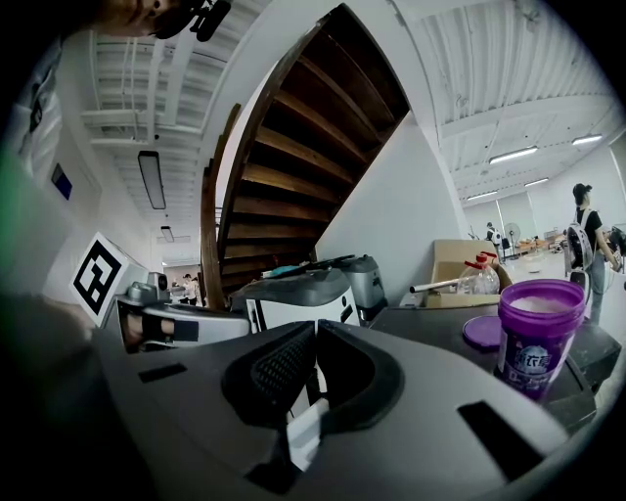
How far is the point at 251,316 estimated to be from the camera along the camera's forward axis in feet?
2.075

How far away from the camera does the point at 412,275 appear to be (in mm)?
1319

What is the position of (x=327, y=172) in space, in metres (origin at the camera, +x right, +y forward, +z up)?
(0.098, 1.288, 0.708)

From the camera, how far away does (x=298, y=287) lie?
1.947 feet

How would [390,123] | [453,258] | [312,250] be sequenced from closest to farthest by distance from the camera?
[453,258] → [390,123] → [312,250]

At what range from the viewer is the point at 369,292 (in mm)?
1130

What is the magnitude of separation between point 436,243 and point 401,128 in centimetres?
125.3

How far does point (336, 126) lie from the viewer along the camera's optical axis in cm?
106.6

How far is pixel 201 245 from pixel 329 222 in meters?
1.434

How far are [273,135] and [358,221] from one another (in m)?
1.195

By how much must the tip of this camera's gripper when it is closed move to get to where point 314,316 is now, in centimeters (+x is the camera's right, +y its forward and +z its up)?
(-0.1, 43.3, -20.8)

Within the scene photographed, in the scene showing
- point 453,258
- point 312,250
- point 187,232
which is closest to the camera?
point 453,258

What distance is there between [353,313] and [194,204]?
3123 millimetres

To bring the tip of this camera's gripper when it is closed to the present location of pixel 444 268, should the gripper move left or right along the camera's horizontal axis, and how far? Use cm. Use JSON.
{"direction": "right", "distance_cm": 105.3}

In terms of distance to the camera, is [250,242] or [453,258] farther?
[250,242]

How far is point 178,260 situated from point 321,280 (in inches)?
201.43

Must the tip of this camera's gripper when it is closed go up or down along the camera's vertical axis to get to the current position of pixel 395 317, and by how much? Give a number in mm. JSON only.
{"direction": "down", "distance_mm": 227}

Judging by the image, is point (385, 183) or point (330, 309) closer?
point (330, 309)

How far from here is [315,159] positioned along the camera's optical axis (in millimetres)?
1139

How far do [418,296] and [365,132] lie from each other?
156.0 cm

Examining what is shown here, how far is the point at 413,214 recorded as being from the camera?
4.180 feet

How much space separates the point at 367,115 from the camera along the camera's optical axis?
1.086 metres

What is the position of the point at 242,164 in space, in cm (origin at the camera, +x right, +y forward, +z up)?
(-47.9, 82.1, 54.1)

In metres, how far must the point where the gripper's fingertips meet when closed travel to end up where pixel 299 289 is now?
0.496

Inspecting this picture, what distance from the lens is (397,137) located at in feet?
4.068

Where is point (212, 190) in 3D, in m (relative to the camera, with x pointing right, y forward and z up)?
(-1.049, 1.261, 0.591)

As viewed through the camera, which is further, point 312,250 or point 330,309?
point 312,250
